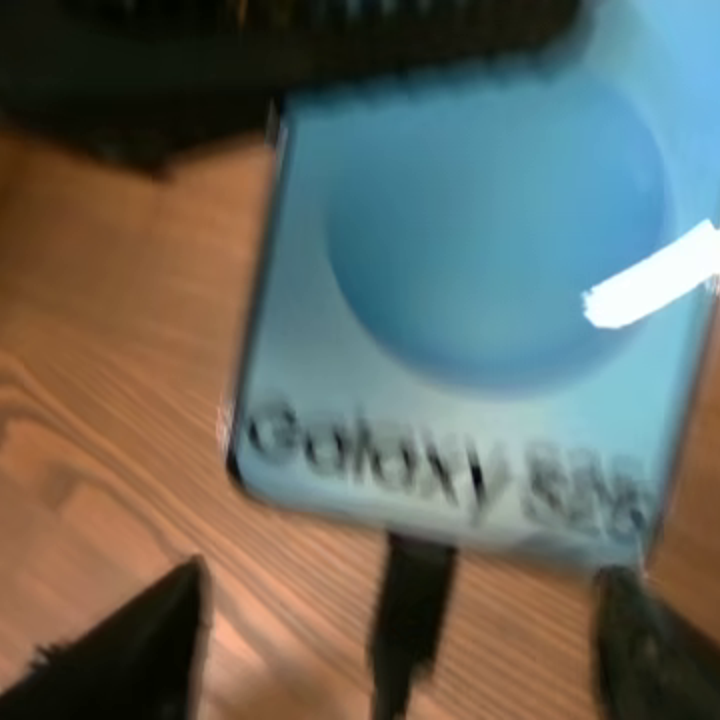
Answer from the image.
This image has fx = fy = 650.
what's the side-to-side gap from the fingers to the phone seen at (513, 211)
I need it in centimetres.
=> 1.7 right
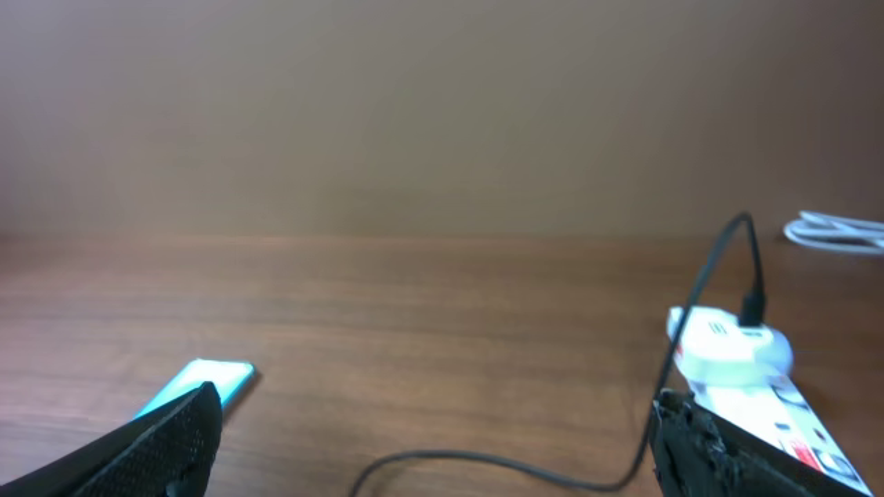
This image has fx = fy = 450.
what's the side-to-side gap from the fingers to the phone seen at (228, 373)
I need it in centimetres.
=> 18.5 left
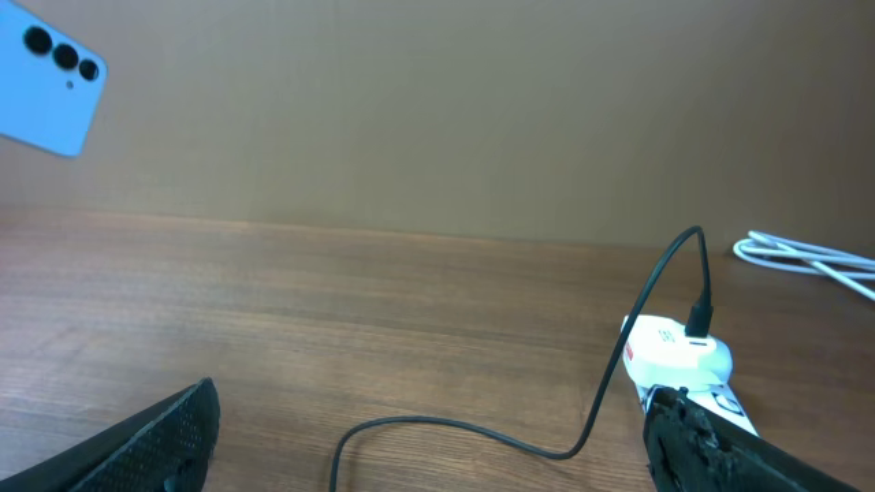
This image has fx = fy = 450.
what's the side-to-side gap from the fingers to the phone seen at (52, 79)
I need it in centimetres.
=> 22.7 left
